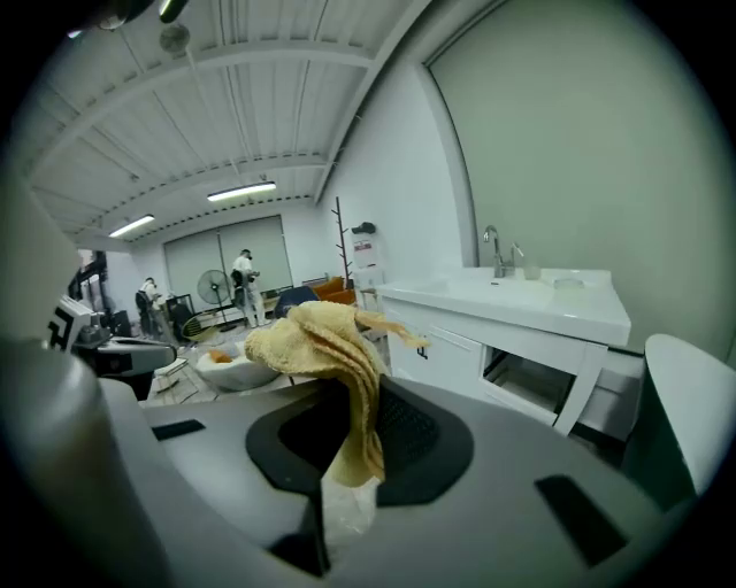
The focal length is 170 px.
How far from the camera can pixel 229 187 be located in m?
2.584

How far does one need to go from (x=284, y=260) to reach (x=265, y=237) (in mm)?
791

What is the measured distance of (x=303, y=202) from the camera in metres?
4.204

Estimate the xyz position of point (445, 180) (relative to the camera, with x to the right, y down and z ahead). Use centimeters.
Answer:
(50.5, -72.1, 97.3)

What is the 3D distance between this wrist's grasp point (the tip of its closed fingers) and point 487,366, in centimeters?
63.8

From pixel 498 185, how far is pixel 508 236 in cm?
31.0

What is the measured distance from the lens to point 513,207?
0.755 m

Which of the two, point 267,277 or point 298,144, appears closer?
point 298,144

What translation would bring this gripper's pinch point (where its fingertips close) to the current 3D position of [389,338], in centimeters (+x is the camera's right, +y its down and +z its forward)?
(14.1, 25.5, 98.6)

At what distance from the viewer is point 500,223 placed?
33.63 inches

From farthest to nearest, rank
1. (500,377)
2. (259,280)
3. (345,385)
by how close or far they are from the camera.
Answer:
(259,280) > (500,377) > (345,385)

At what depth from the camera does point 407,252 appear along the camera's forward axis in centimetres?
151.9

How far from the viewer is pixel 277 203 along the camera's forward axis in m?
3.974

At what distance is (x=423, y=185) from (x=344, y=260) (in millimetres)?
1184

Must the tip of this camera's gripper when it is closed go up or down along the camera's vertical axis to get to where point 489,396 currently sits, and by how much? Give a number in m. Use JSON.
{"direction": "down", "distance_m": 0.313}

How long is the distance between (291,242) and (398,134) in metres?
3.791

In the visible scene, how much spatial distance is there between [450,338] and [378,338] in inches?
59.53

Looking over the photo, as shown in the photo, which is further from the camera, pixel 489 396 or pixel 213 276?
pixel 213 276

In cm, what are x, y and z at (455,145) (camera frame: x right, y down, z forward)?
(60.5, -100.9, 91.7)

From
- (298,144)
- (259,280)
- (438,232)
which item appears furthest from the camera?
(259,280)

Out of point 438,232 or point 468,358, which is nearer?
point 468,358

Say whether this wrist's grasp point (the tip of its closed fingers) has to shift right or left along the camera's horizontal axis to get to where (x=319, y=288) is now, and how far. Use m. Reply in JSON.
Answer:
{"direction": "left", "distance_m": 0.736}

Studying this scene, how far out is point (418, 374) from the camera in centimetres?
86.6

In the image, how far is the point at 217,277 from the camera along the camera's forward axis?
336.0 cm

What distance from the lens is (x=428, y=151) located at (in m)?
1.007

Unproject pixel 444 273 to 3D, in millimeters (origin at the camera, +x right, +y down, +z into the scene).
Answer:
(545, -120, 1186)

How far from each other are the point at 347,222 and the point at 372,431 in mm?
2918
